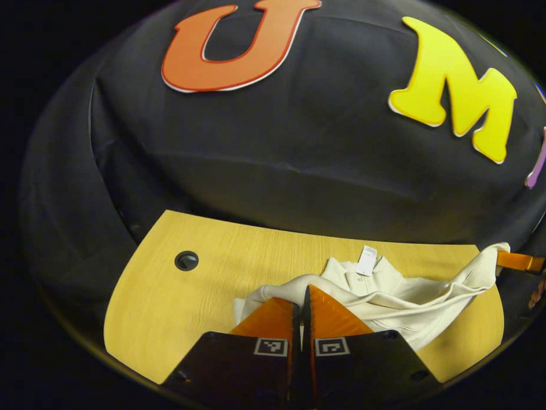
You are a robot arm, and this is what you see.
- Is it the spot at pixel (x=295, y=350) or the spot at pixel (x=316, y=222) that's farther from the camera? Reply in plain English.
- The spot at pixel (x=316, y=222) sits farther back.
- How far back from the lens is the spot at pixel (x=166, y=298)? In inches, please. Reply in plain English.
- Looks like 11.4 inches.
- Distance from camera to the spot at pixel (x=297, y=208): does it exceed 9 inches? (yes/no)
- Yes
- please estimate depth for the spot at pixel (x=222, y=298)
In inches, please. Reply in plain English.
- Its depth is about 11.7 inches.
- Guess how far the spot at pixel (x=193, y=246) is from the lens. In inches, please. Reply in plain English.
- Its depth is about 15.3 inches.
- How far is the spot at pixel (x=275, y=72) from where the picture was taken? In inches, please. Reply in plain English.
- Depth: 8.4 inches.
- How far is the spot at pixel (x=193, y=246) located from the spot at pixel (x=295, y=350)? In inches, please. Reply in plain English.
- Straight line: 15.0 inches.
